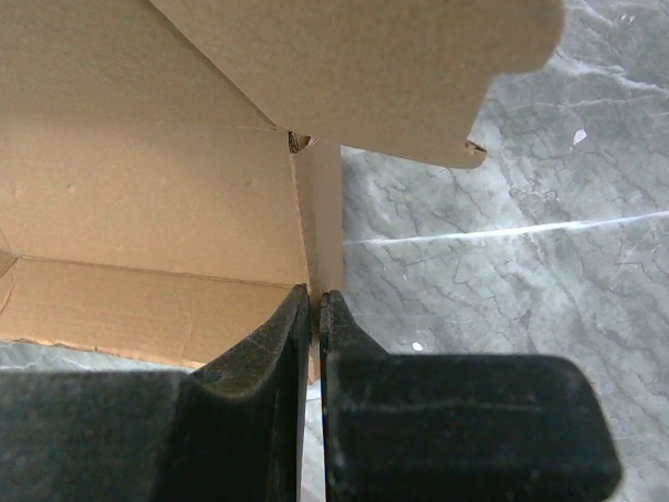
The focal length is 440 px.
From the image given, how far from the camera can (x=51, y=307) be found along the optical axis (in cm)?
20.2

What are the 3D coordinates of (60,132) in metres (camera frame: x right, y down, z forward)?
(-0.112, -0.048, 0.174)

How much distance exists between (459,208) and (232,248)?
0.322ft

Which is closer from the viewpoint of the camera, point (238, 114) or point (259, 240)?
point (238, 114)

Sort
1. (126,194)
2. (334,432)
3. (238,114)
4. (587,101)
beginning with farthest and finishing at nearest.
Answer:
(126,194) > (587,101) > (238,114) > (334,432)

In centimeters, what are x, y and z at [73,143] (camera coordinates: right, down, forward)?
(-10.7, -4.4, 17.7)

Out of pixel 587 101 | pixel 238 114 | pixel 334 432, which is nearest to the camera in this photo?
pixel 334 432

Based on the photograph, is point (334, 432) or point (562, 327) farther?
point (562, 327)

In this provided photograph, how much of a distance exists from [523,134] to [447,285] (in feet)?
0.23

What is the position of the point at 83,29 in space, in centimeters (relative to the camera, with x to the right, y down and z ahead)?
(-5.9, -5.2, 10.0)

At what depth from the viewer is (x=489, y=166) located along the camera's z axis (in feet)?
0.57

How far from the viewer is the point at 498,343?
0.611 ft

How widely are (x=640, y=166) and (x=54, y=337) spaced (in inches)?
9.86

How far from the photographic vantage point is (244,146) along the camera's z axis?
16.1 centimetres

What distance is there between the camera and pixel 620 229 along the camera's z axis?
0.17 m

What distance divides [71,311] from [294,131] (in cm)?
15.9

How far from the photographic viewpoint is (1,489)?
2.9cm

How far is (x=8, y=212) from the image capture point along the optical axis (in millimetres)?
208

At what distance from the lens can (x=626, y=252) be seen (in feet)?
0.55

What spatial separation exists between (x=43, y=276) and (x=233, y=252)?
103mm

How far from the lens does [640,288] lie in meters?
0.17

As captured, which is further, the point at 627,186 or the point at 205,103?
the point at 627,186
